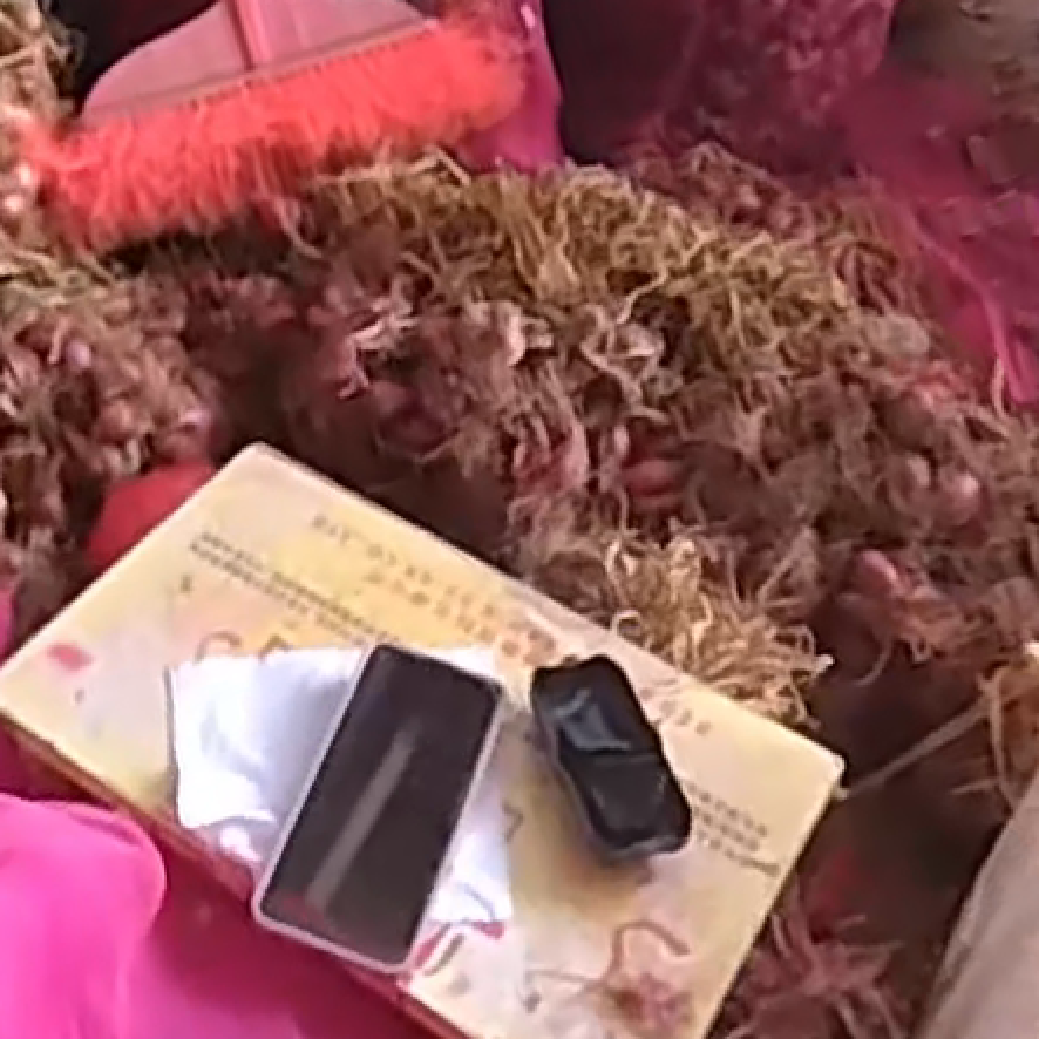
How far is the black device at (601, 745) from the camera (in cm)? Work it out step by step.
Endpoints: (560, 663), (659, 856)
True size ≈ 10.8 cm
Size in the image = √((659 − 560)² + (856 − 663)²) = 217 px
Focal length ≈ 1520 px
Distance = focal length × true size / size in the image = 1520 × 10.8 / 217 = 75.6 cm
